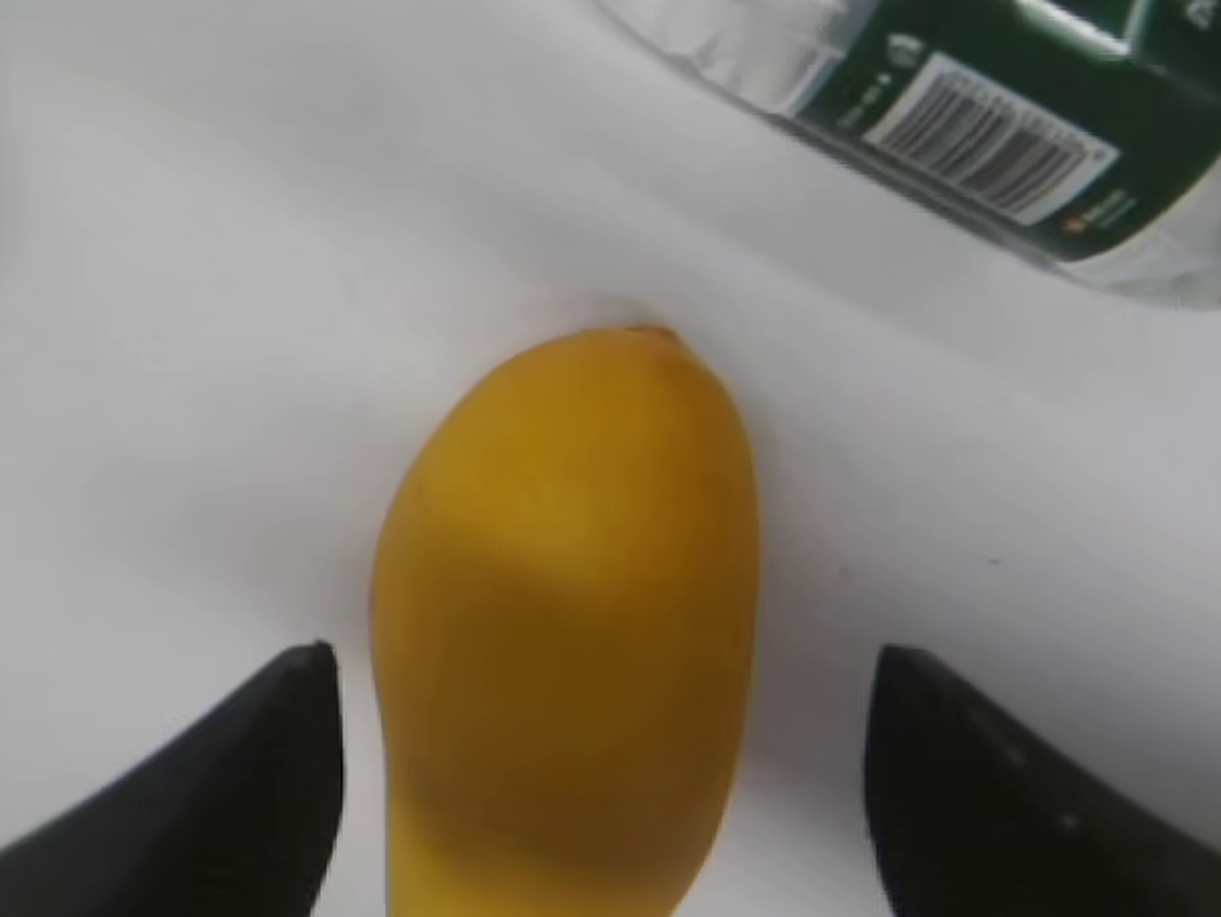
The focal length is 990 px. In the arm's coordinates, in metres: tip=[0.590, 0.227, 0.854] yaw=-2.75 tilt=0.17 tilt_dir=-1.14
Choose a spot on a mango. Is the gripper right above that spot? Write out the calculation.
Mango: at (572, 650)
Where the gripper would land: (597, 629)
Error right in the image ≈ -0.003 m
Error up in the image ≈ -0.003 m
Image right, in the arm's axes = (cos(yaw), sin(yaw)) = (cos(-2.75), sin(-2.75)) = (-0.924, -0.382)
Image up, in the arm's axes = (-sin(yaw), cos(yaw)) = (0.382, -0.924)
Move = error right * image right + error up * image up = -0.003 * (-0.924, -0.382) + (-0.003) * (0.382, -0.924) = (0.002, 0.004) m
New position = tip + move = (0.590, 0.227) + (0.002, 0.004) = (0.592, 0.231) m
Length of the move = sqrt(0.002^2 + 0.004^2) = 0.004 m
Lined up (within 0.02 m)? 0.004 < 0.02, so yes
